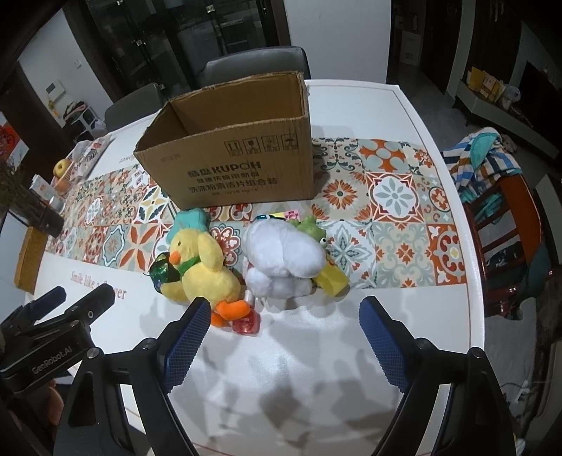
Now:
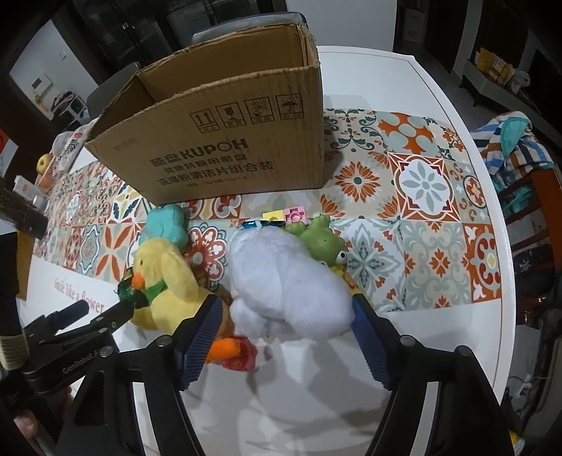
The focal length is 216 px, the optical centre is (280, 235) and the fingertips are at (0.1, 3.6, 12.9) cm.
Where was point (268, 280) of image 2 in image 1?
[274, 247]
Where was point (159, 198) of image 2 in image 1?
[185, 203]
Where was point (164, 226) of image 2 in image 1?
[191, 224]
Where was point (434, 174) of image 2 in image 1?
[403, 187]
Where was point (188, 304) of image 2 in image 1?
[213, 274]
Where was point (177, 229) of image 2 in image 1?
[202, 227]
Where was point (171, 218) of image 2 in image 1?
[197, 218]
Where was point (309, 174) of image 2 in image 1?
[302, 189]
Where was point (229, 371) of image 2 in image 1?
[238, 335]
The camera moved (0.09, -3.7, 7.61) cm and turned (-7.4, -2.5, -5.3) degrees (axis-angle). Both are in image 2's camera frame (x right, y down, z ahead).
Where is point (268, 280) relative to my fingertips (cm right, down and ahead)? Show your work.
Match in image 1: (274, 247)
Lens distortion: small
With the camera's turn undone = (274, 247) rotated by (7.4, 2.5, 5.3) degrees = (284, 219)
Disparity in y = 219 - 280 = -61 px
Pixels from centre = 219 - 235 = -16 px
Depth = (focal length · move down - pixels from centre · move ahead) / disparity = (216 · (-3.7) - (-16) · 7.61) / (-61) = (-799.2 - (-121.76)) / (-61) = -677.44 / (-61) = 11.1 cm
Right of the camera = (x - centre x) · depth / focal length = (268 - 280) · 11.1 / 216 = -0.6 cm
Down from the camera = (y - centre y) · depth / focal length = (280 - 235) · 11.1 / 216 = 2.3 cm
From the fingertips = (right, down, depth) - fingertips = (-0.6, 2.3, 11.1) - (0.1, 3.6, 12.9) = (-0.7, -1.3, -1.8) cm
Between the fingers? maybe
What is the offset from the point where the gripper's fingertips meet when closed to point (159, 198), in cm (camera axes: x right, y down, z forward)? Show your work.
Match in image 1: (185, 203)
Lens distortion: too large to triangulate
Depth ≈ 23.1 cm
Right of the camera ≈ -14.8 cm
Down from the camera ≈ -4.6 cm
From the fingertips = (right, down, depth) - fingertips = (-14.8, -4.6, 23.1) - (0.1, 3.6, 12.9) = (-14.9, -8.2, 10.2) cm
Between the fingers? no
